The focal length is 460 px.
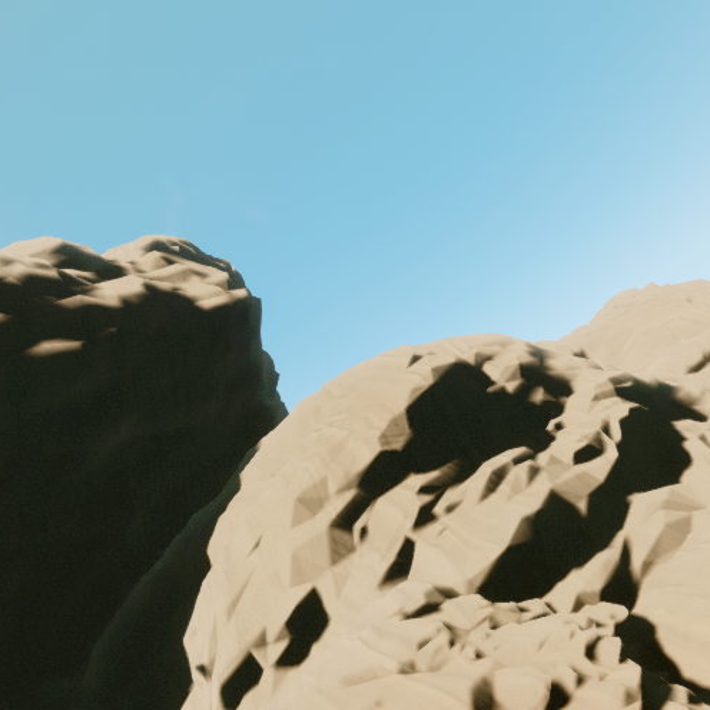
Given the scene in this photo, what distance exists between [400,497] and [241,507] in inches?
296

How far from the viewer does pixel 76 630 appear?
19.6m

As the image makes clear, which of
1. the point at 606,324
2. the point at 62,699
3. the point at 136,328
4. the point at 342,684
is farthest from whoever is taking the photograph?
the point at 606,324

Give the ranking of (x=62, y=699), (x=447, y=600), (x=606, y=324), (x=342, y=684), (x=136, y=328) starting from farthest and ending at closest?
(x=606, y=324) → (x=136, y=328) → (x=62, y=699) → (x=447, y=600) → (x=342, y=684)

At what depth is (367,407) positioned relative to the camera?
16.5 m

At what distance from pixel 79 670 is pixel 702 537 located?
21379 mm

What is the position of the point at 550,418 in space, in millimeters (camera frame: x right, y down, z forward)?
(8227, 2637, 18707)

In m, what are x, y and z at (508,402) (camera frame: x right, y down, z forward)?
(6.47, 1.97, 18.72)

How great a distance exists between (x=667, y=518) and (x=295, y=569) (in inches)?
450

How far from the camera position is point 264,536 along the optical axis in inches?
593

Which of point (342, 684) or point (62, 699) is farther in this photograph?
point (62, 699)

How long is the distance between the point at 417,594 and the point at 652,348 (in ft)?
98.0

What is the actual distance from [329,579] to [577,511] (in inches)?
299

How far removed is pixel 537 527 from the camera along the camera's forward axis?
41.3 ft

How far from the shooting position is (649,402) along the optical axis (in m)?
19.2

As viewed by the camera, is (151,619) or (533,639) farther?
(151,619)

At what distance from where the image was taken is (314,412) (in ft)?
67.5

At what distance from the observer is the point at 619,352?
3581 cm

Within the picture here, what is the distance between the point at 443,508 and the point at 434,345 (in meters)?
9.41

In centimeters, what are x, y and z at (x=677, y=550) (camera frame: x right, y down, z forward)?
(931, 559, 1282)

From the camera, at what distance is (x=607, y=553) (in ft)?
40.8

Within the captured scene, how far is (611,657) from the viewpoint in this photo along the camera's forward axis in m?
8.35

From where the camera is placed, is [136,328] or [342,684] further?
[136,328]
